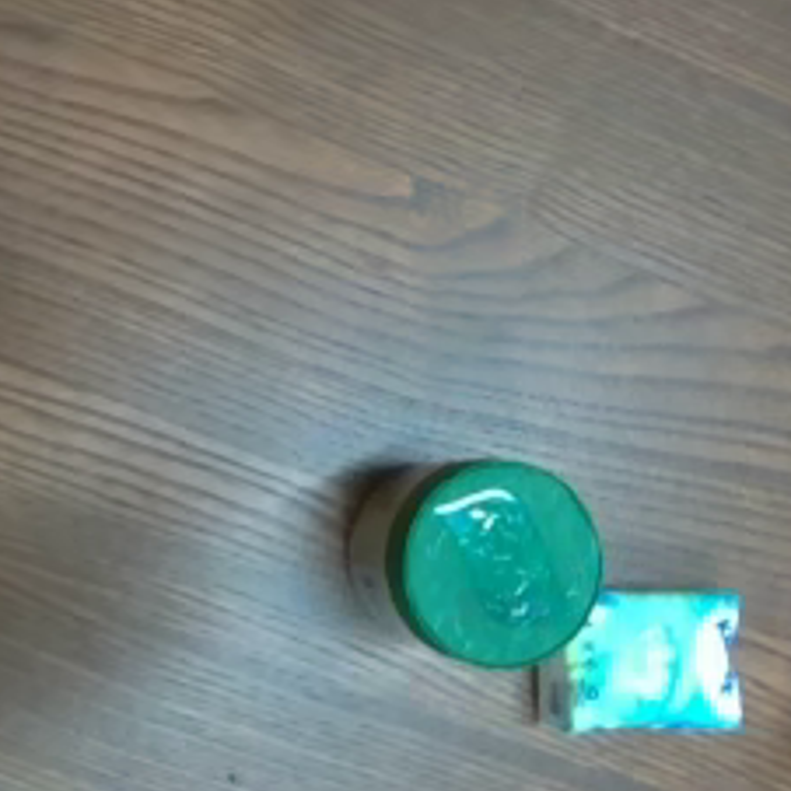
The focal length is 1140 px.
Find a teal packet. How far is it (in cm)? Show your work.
Position in the image: (642, 673)
Opposite edges: (638, 593), (638, 726)
Size in the image = 726 − 593 = 133 px
True size ≈ 4.8 cm
Depth = focal length × true size ÷ size in the image = 1140 × 4.8 ÷ 133 = 41.1 cm
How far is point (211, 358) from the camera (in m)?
0.426
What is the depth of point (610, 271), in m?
0.452
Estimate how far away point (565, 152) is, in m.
0.451
